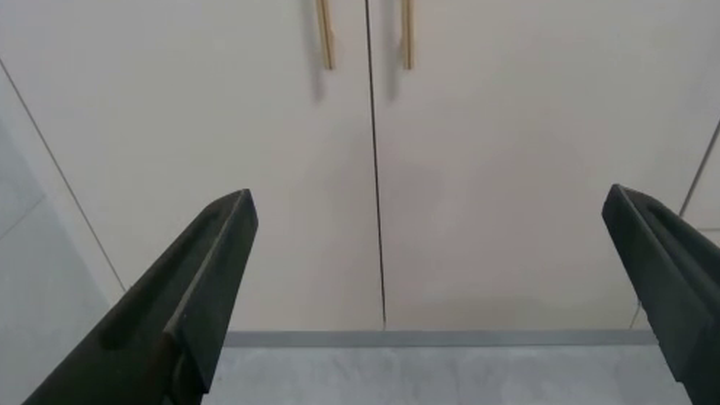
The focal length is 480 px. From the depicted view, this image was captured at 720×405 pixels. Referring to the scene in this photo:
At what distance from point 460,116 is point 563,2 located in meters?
0.152

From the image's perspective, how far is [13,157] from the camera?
59.3cm

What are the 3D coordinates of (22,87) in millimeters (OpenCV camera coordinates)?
(-370, -125, 551)

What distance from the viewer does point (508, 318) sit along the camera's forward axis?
28.59 inches

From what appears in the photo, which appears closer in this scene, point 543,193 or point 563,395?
point 543,193

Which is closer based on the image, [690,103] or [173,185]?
[690,103]

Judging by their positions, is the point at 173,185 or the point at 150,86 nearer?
the point at 150,86

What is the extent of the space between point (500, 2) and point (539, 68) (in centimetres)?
8.3

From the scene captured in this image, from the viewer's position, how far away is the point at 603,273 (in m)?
0.657

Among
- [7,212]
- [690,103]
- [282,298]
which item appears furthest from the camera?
[282,298]

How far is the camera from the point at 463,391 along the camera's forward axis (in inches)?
30.57

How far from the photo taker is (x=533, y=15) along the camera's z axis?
462 millimetres

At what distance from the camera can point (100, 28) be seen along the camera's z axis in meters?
0.506

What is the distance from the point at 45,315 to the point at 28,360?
2.26 inches

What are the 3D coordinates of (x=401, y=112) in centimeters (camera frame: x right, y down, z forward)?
(4.6, -10.0, 53.4)

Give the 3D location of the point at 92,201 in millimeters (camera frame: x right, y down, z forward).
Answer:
(-346, -1, 638)

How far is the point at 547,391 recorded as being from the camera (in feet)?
2.502

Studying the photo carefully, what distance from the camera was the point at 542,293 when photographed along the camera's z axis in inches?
27.12

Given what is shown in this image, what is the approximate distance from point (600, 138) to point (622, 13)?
5.49 inches

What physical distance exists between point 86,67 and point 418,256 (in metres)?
0.452

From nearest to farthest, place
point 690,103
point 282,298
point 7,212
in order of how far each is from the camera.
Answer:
1. point 690,103
2. point 7,212
3. point 282,298

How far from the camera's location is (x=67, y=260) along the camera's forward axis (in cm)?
67.3

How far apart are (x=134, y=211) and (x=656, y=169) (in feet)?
2.186
